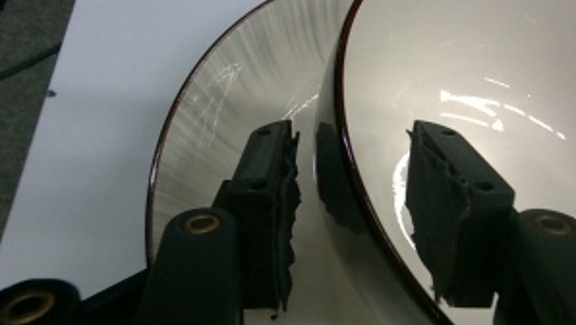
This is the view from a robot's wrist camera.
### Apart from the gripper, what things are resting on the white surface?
Two glossy off-white dishes with dark rims

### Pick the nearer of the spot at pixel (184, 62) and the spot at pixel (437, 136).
spot at pixel (437, 136)

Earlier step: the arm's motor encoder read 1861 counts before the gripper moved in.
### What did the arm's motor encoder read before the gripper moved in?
It read 1861 counts.

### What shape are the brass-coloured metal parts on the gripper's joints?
Round, like rings

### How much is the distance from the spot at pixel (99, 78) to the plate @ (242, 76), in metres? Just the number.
0.055

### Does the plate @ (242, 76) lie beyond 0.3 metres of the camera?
no

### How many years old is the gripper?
I can't tell the gripper's age from this photo.

